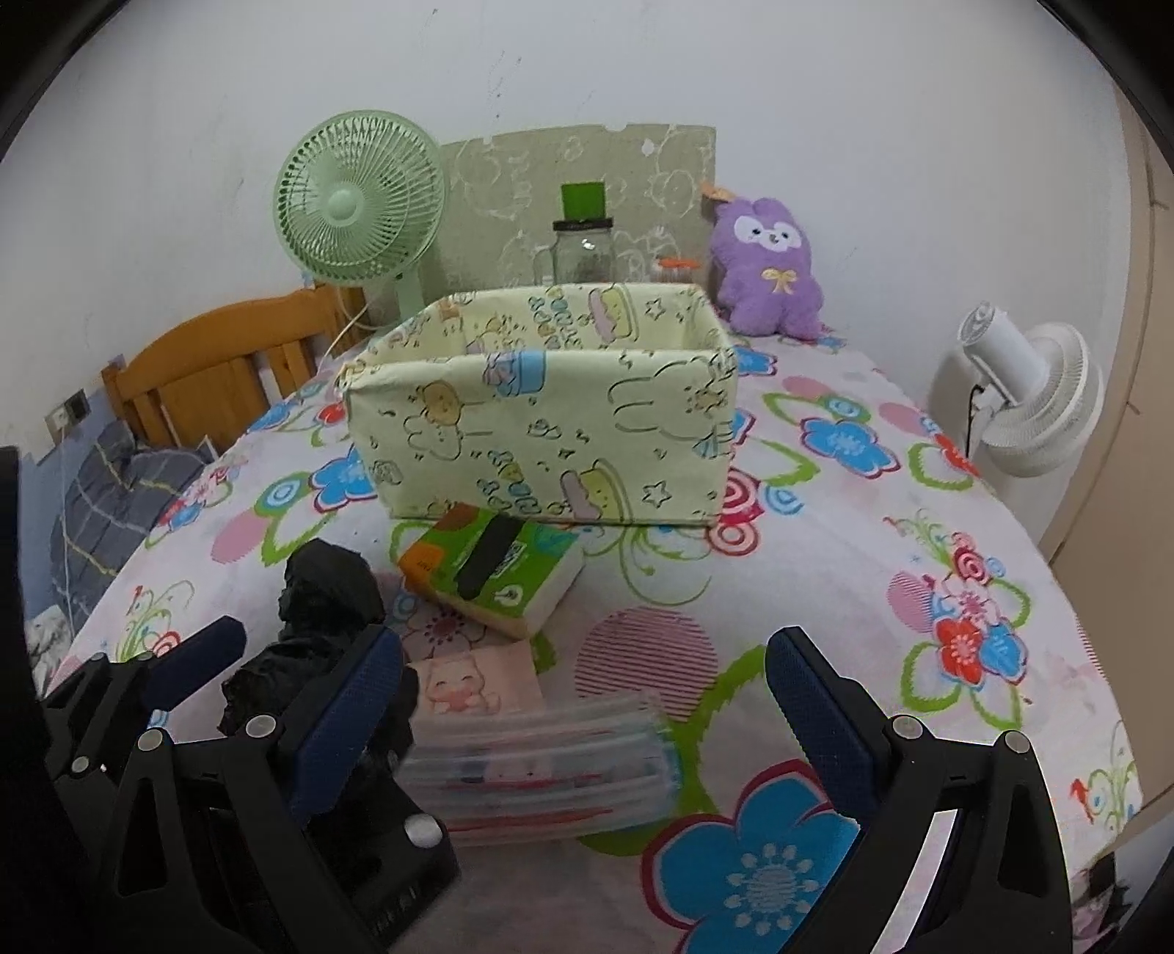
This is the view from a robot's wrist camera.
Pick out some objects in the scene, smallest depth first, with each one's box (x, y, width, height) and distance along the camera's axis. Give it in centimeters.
- pink paper card: [411, 641, 133, 75]; 16.5 cm
- green fan: [274, 111, 171, 206]; 34.9 cm
- purple plush toy: [705, 187, 118, 153]; 46.2 cm
- glass jar: [533, 219, 82, 66]; 46.3 cm

